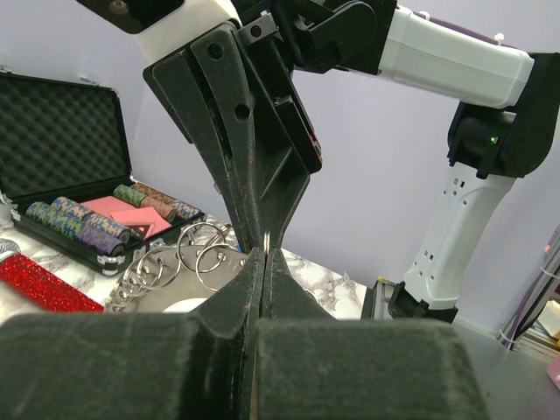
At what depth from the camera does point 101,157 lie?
74.3 cm

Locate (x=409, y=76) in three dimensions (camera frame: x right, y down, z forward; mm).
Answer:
(113, -122, 303)

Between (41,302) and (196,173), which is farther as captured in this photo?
(196,173)

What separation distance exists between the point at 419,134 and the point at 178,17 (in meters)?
0.651

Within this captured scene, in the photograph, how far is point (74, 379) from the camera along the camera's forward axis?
0.030 m

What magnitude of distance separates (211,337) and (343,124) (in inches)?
30.30

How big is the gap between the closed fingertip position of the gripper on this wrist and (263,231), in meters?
0.025

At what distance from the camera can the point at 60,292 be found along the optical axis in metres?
0.418

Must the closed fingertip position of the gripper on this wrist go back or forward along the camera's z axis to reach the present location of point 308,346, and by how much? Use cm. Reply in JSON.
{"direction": "back", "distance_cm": 11.7}

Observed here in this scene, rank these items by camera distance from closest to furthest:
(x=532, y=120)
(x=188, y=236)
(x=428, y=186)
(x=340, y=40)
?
(x=340, y=40)
(x=532, y=120)
(x=188, y=236)
(x=428, y=186)

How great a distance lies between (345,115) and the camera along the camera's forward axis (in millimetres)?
759

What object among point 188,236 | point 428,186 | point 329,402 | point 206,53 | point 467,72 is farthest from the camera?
point 428,186

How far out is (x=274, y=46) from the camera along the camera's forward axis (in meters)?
0.193

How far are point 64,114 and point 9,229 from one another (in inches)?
9.43

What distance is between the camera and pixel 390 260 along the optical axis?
815 mm

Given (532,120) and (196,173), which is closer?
(532,120)

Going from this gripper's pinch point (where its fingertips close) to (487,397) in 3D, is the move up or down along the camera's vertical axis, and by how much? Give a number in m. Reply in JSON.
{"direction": "down", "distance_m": 0.279}

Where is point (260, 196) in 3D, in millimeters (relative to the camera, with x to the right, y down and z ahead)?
(-12, -9, 180)

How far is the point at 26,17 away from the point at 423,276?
0.760m

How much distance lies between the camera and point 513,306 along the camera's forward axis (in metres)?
0.738

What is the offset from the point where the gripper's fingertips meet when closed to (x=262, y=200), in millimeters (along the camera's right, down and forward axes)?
(-4, -26, 32)

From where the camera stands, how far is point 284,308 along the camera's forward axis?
0.084 metres

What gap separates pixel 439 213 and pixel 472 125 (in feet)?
0.377

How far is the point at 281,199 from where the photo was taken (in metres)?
0.200

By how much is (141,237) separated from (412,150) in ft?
1.899

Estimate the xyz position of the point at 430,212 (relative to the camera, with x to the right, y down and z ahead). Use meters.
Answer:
(0.329, -0.004, 0.760)
